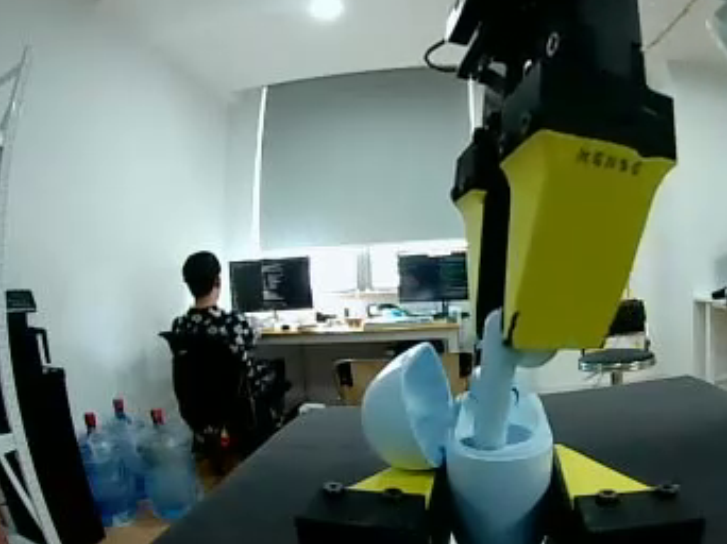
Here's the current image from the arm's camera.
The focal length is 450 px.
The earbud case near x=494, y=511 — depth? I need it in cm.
8.0 cm

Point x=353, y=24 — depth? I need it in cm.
241.0 cm

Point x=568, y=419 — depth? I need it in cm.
52.5 cm

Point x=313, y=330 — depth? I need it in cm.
239.6 cm

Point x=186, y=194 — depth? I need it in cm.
284.8 cm

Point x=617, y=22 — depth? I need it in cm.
6.1 cm

